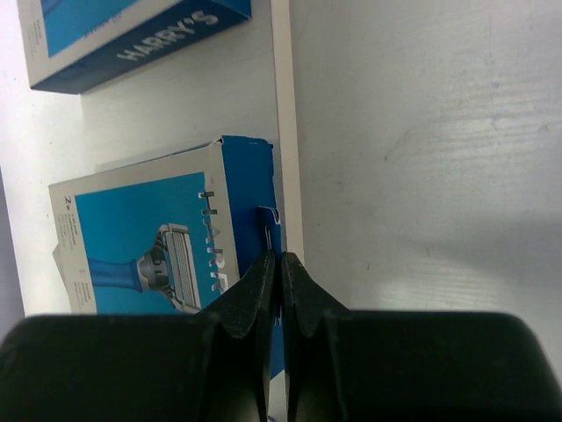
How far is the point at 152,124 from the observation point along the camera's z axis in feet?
0.730

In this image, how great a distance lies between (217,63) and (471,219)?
0.154 meters

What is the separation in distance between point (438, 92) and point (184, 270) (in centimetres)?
15.7

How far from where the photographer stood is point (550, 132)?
0.495 ft

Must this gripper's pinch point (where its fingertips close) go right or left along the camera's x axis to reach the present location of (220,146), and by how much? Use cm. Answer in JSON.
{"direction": "left", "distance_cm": 2.1}

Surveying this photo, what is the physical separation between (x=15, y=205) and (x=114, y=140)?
48.4cm

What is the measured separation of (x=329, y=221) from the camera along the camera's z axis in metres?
0.224

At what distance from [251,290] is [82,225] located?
0.633ft

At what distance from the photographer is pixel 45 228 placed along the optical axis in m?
0.532

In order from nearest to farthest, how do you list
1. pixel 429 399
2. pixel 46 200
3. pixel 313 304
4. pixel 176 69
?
1. pixel 429 399
2. pixel 313 304
3. pixel 176 69
4. pixel 46 200

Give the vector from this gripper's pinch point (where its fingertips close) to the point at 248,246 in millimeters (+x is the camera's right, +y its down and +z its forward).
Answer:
(-10, -3, 1)

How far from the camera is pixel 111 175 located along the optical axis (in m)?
0.207

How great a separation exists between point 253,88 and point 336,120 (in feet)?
0.209

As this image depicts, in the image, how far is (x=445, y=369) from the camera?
3.0 cm

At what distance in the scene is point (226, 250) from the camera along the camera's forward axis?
14.9cm

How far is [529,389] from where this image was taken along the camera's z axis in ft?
0.095

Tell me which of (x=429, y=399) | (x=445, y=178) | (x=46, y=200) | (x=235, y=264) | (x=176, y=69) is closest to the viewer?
(x=429, y=399)

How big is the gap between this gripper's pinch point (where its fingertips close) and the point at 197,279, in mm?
43

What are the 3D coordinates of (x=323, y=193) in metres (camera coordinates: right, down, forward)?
(0.029, -0.010, 0.224)

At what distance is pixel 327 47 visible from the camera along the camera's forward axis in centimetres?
20.9

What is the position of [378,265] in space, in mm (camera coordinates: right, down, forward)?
(60, 34, 209)

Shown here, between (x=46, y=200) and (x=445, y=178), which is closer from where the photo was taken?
(x=445, y=178)

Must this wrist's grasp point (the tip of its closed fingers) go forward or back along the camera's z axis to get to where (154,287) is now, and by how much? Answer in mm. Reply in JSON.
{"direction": "forward", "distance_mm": 44}

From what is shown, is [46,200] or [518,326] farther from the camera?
[46,200]

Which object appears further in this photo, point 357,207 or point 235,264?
point 357,207

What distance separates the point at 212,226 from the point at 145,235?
2.33 inches

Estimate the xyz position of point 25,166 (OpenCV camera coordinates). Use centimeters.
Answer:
(-40.4, -6.9, 54.5)
